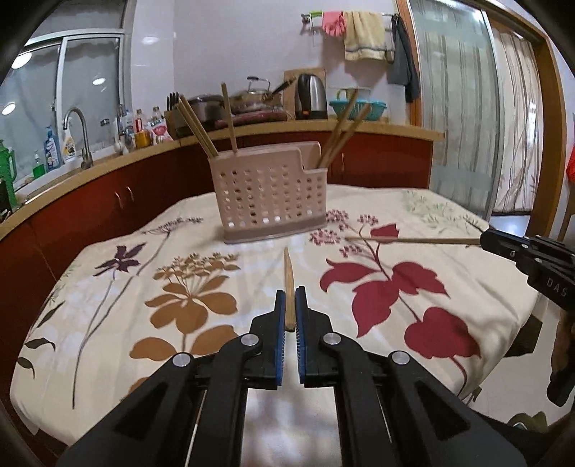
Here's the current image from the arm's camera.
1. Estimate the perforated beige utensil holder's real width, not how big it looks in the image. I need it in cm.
about 17.7 cm
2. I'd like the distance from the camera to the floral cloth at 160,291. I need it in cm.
about 26.4 cm
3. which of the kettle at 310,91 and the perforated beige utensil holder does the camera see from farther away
the kettle
